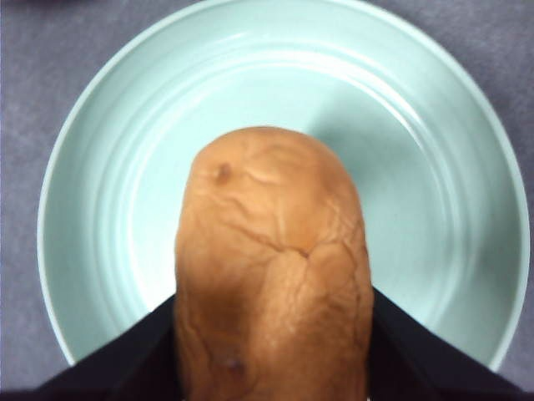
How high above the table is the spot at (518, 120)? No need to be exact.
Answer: 0 centimeters
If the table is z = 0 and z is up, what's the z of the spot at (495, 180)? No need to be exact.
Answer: 2 centimeters
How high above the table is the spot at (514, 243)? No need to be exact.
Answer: 2 centimeters
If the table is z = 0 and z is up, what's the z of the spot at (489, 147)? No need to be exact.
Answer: 2 centimeters
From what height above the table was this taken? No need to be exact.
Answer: 17 centimeters
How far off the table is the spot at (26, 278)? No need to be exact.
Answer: 0 centimeters
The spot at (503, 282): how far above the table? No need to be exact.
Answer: 2 centimeters
